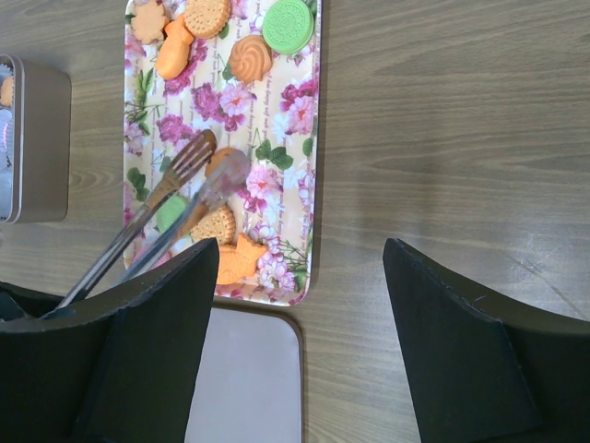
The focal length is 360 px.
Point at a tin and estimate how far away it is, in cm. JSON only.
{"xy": [37, 138], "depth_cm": 39.6}
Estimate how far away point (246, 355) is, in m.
0.34
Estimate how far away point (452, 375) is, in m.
0.09
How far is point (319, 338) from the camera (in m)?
0.31
